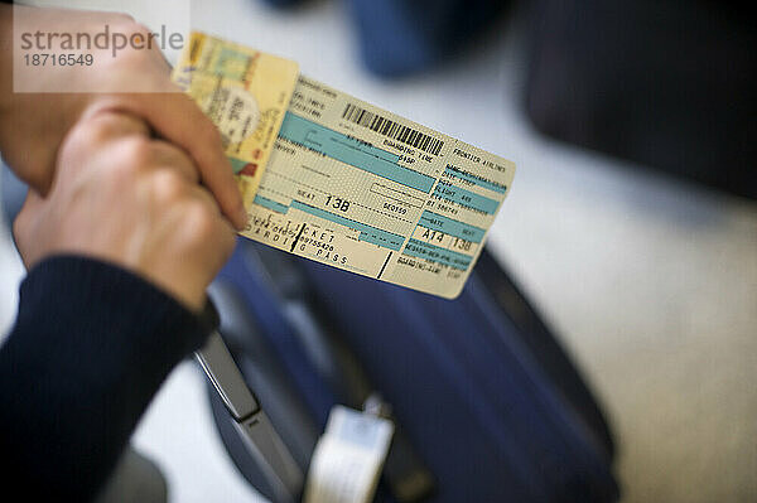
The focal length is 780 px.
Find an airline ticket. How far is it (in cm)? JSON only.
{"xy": [371, 190], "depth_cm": 41.3}
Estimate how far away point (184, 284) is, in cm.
37.4
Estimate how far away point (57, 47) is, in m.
0.409
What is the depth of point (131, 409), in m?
0.367
